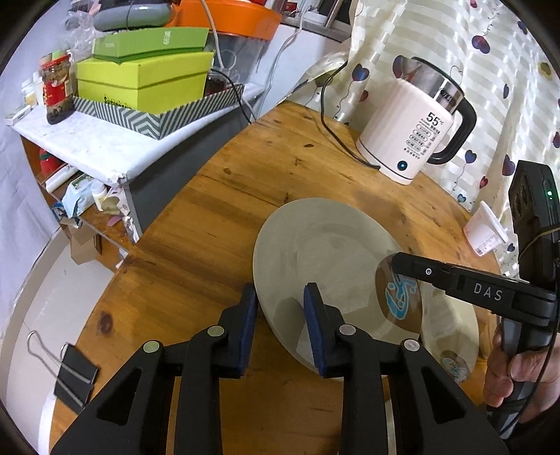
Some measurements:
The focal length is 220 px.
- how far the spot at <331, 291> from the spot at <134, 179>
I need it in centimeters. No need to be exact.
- Roughly 27 cm.
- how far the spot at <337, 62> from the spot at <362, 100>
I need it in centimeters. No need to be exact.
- Roughly 13 cm.
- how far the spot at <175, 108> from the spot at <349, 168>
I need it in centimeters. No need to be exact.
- Roughly 27 cm.
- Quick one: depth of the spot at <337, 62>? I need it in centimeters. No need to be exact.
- 33 cm.
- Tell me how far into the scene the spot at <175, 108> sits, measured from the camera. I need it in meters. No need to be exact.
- Looks like 0.22 m.
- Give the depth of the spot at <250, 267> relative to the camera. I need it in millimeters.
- About 167 mm.
